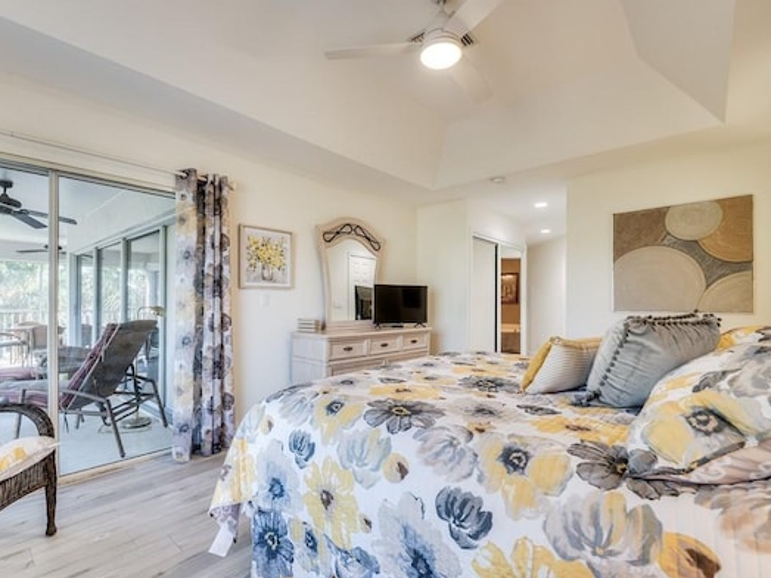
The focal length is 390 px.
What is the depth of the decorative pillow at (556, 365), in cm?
160.3
